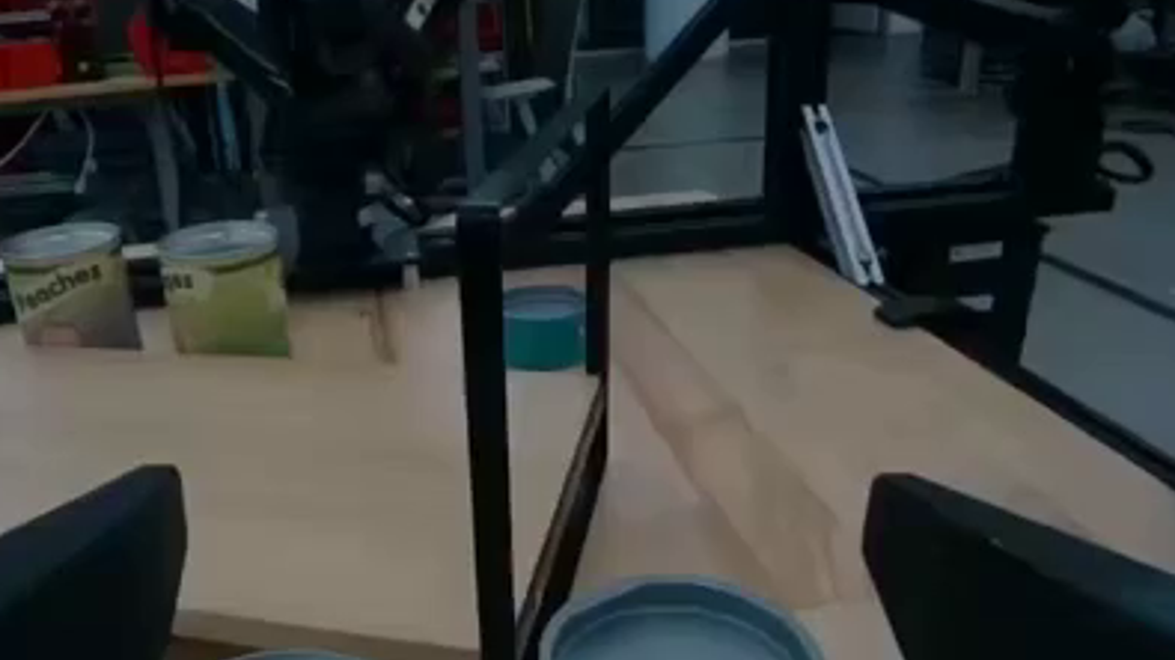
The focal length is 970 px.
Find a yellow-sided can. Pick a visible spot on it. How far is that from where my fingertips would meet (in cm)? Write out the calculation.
Where the fingertips would meet: at (551, 526), depth ≈ 11.0 cm
Yellow-sided can: at (69, 283), depth ≈ 53.6 cm
Forward = object depth − fingertip depth = 53.6 − 11.0 = 42.6 cm
Right of the fingertips ≈ -22.9 cm
Down from the fingertips ≈ -6.1 cm
Distance = √(forward² + right² + down²) = √(42.6² + (-22.9)² + (-6.1)²) = 48.7 cm
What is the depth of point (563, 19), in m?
3.159
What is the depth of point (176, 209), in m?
3.525
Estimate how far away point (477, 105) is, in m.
2.917
